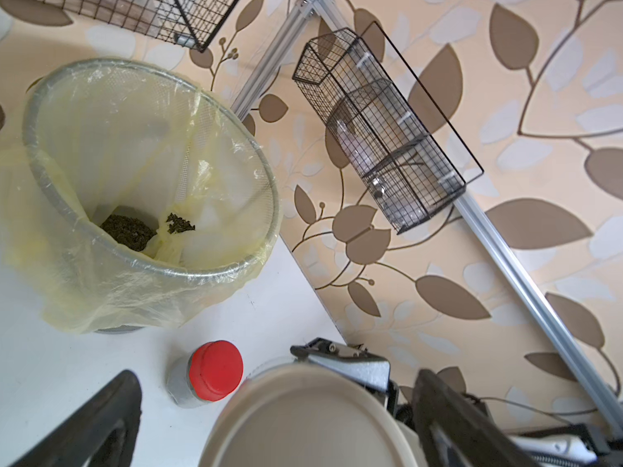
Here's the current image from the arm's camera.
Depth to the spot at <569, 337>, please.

around 0.565 metres

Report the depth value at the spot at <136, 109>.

around 0.323 metres

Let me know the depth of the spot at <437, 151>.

around 0.578 metres

